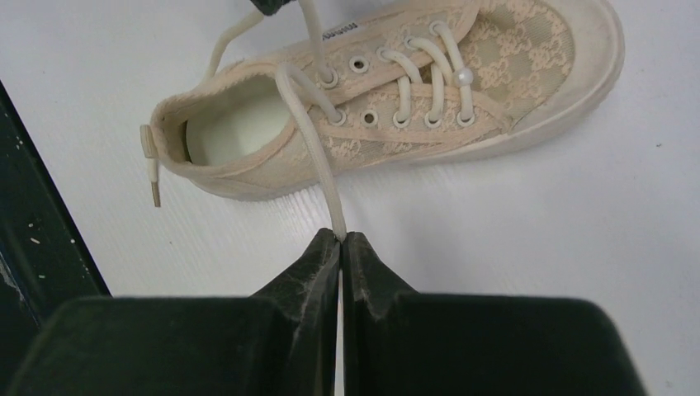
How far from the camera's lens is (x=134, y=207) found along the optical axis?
261 millimetres

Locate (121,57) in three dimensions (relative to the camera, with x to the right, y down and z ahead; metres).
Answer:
(-0.163, -0.101, 0.254)

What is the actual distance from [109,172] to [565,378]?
30.6cm

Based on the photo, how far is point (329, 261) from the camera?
0.111m

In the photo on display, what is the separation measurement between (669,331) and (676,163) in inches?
3.94

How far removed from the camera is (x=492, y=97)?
18.4 centimetres

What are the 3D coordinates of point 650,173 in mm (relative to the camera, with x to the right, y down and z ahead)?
(179, -14, 208)

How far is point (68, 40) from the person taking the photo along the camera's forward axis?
0.260m

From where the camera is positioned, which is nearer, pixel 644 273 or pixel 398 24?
pixel 398 24

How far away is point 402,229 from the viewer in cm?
23.2

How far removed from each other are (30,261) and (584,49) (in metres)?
0.395

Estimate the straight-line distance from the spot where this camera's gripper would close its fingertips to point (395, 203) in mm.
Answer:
90

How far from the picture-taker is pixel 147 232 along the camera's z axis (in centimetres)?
26.1

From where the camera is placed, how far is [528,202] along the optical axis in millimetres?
219

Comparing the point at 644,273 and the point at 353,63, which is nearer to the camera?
the point at 353,63

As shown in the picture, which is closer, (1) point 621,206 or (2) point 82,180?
(1) point 621,206

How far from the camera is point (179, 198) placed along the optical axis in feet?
0.837

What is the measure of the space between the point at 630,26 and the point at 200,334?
271mm

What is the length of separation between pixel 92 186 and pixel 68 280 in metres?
0.078

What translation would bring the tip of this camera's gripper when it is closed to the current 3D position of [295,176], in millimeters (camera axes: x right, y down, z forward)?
(-24, -28, 34)

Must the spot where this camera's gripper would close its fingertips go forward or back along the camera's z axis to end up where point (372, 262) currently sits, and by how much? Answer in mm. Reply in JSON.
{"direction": "back", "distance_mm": 42}

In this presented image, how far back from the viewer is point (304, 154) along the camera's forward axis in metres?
0.176

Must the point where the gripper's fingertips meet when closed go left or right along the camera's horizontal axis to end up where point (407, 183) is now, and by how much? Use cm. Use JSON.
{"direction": "right", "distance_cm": 4.1}

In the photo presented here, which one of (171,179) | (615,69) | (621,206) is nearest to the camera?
(615,69)

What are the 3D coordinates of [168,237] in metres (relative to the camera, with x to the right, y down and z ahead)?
(-0.130, 0.030, 0.259)

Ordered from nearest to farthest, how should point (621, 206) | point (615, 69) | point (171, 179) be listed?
point (615, 69), point (621, 206), point (171, 179)

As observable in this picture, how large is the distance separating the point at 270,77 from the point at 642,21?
0.214m
